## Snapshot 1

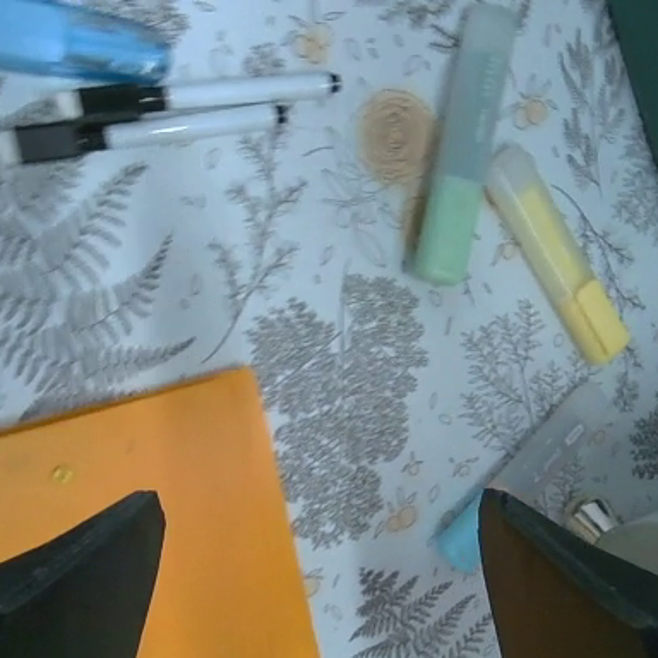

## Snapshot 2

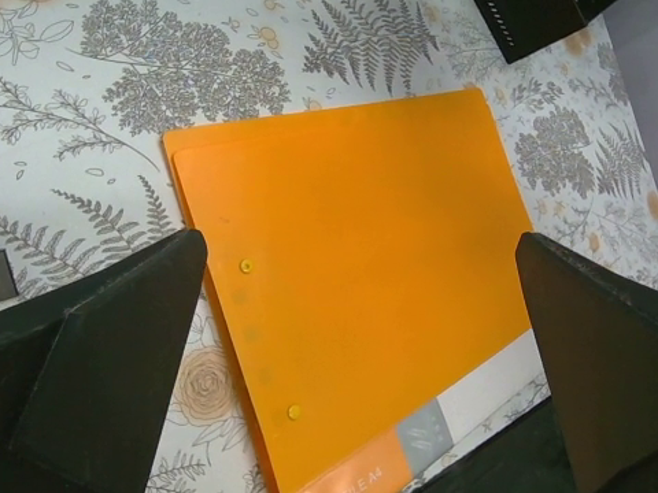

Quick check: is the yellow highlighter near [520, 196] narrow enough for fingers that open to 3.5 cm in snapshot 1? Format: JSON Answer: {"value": true}
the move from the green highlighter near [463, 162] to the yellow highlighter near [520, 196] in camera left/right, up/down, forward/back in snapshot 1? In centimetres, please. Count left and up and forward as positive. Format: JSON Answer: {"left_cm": -2.9, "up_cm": -1.0, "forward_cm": 1.5}
